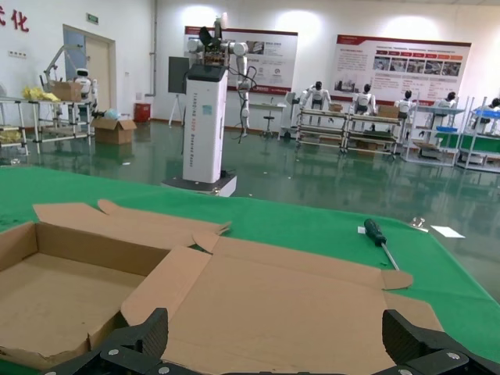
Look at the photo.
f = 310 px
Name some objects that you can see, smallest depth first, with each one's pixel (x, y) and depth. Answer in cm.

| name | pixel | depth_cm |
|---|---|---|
| open brown cardboard box | [233, 305] | 33.6 |
| cardboard box | [236, 305] | 33.7 |
| cardboard box | [66, 277] | 42.7 |
| green screwdriver | [373, 231] | 63.9 |
| white robot | [212, 58] | 257.8 |
| white paper sheet | [446, 231] | 287.2 |
| cardboard box | [63, 91] | 456.6 |
| cardboard box | [107, 130] | 503.5 |
| white robot | [89, 89] | 505.2 |
| white robot | [405, 105] | 591.5 |
| wall poster board | [433, 69] | 599.4 |
| cardboard box | [391, 112] | 606.9 |
| white robot | [364, 103] | 617.2 |
| white robot | [319, 95] | 620.6 |
| cardboard box | [337, 108] | 623.0 |
| wall poster board | [273, 54] | 643.6 |
| red box | [142, 112] | 676.0 |

